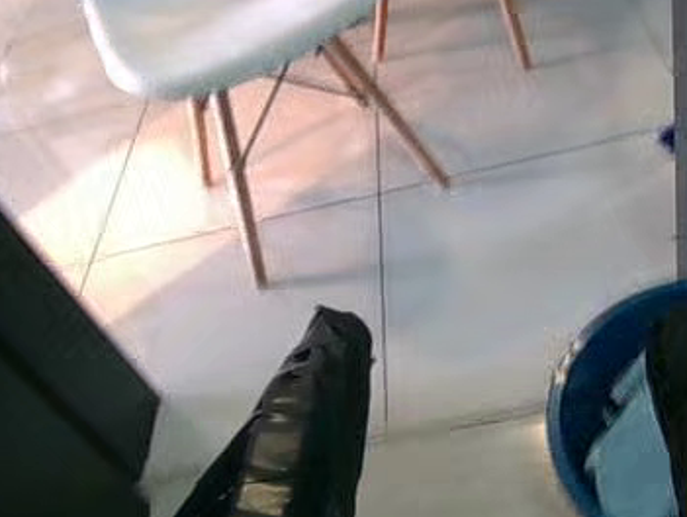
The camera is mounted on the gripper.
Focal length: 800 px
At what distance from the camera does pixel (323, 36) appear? 42.7 inches
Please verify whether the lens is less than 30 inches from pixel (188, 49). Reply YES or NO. NO
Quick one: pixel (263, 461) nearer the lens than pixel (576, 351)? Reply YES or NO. YES
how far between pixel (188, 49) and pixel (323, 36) 7.4 inches
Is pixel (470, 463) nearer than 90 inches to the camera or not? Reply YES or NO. YES
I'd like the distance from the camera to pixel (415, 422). 41.9 inches
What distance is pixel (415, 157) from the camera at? 54.2 inches
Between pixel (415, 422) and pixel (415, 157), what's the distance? 19.7 inches
